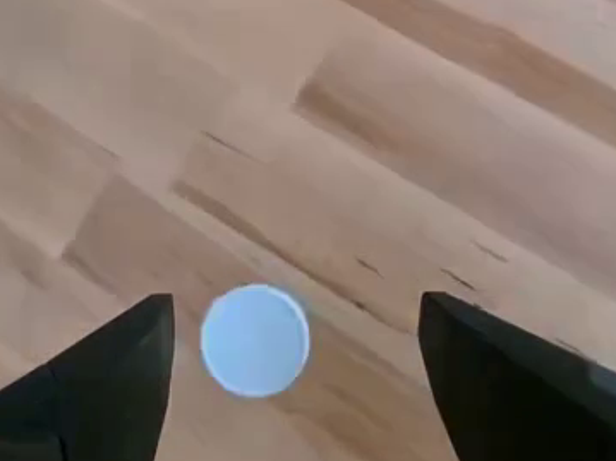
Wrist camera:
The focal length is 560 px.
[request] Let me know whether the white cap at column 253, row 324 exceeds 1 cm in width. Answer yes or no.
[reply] yes
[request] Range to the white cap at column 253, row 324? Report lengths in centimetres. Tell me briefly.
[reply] 12.9 cm from the camera.
